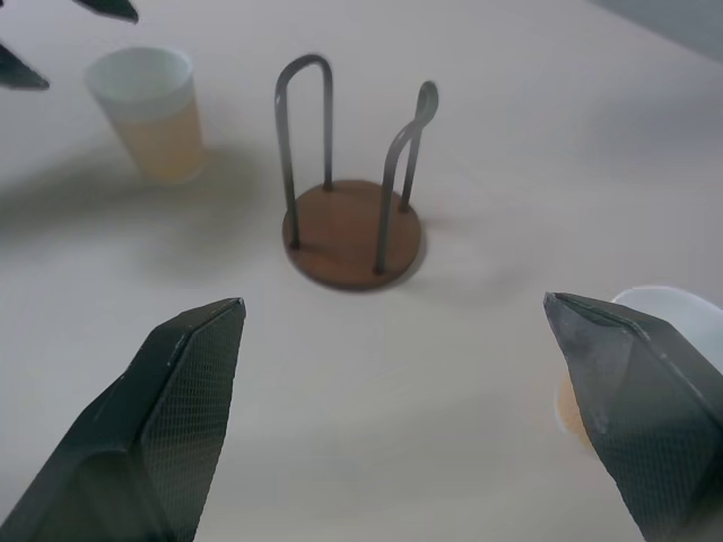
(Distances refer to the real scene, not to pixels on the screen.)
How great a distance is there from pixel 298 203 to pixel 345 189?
0.04 m

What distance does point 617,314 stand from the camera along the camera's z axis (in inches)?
3.15

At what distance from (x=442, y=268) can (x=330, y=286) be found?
8.7 cm

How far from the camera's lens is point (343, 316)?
309mm

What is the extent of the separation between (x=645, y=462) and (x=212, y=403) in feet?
0.24

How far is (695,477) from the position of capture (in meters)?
0.06

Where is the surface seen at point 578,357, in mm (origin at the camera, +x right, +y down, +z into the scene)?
(44, 17, 88)

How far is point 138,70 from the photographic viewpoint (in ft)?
1.07

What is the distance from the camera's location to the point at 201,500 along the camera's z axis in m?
0.07

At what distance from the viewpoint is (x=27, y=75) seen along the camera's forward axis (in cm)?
21.7

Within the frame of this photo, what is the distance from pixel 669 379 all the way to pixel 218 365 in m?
0.07

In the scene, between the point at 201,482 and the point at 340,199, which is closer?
the point at 201,482

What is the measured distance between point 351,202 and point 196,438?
302 millimetres

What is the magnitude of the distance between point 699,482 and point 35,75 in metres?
0.29

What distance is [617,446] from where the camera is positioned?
0.08m

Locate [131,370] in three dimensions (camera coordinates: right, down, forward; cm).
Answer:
(-3.4, 1.5, 6.7)

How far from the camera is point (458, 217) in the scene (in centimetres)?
37.0

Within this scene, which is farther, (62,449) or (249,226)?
(249,226)

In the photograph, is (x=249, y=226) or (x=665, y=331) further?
(x=249, y=226)

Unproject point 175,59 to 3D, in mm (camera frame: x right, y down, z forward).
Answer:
(-135, -159, 332)

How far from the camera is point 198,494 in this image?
0.238 ft
